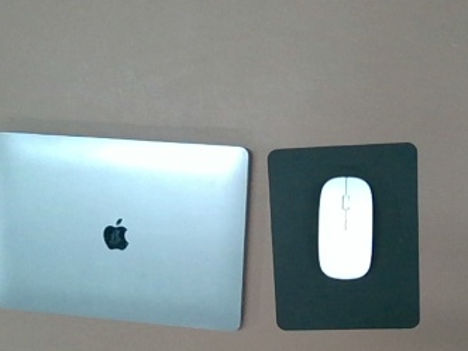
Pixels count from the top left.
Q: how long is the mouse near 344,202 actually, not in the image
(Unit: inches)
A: 4.4 in
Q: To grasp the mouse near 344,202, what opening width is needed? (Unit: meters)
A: 0.058 m
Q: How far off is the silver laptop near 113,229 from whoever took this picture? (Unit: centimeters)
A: 63.1 cm
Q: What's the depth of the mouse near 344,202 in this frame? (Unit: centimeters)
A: 59.2 cm
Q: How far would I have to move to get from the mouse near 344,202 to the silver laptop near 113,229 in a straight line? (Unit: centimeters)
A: 26.8 cm
